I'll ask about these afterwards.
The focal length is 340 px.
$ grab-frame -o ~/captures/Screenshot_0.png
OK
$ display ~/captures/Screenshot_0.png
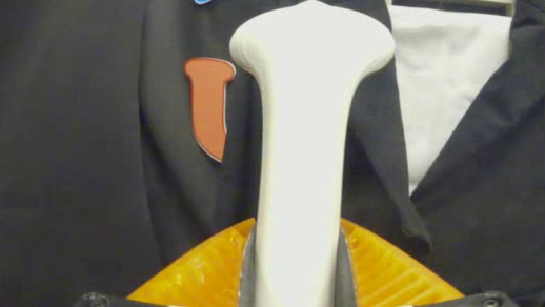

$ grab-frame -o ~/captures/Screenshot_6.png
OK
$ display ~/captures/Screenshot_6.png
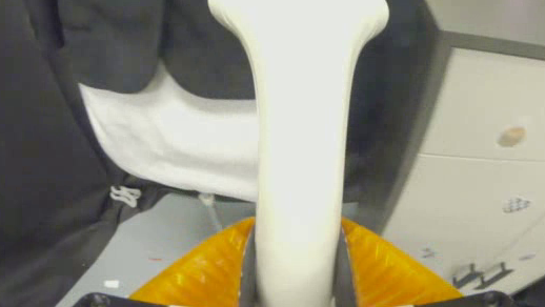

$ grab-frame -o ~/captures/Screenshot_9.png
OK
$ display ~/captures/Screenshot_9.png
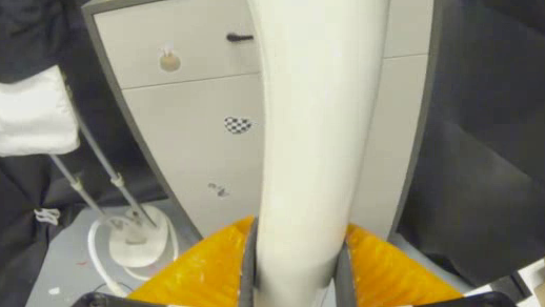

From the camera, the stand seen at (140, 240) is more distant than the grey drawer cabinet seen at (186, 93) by 55 cm.
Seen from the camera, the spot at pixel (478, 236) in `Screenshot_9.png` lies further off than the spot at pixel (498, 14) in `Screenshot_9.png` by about 35 cm.
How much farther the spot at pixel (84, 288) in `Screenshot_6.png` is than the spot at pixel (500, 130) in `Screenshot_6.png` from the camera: 78 cm.
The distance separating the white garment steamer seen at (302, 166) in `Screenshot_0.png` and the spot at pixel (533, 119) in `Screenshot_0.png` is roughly 23 cm.
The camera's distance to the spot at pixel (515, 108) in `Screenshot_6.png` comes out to 27 cm.
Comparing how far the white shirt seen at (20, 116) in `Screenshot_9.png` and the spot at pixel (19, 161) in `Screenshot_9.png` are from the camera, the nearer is the white shirt seen at (20, 116) in `Screenshot_9.png`.
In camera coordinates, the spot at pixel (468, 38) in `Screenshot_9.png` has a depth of 68 cm.
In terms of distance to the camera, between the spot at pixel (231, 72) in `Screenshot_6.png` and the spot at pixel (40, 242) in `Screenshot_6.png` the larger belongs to the spot at pixel (40, 242) in `Screenshot_6.png`.
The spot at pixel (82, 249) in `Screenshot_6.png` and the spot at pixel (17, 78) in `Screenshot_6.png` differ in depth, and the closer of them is the spot at pixel (17, 78) in `Screenshot_6.png`.
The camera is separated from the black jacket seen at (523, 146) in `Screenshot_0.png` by 23 cm.
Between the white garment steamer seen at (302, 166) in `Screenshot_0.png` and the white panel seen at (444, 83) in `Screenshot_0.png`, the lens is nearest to the white garment steamer.
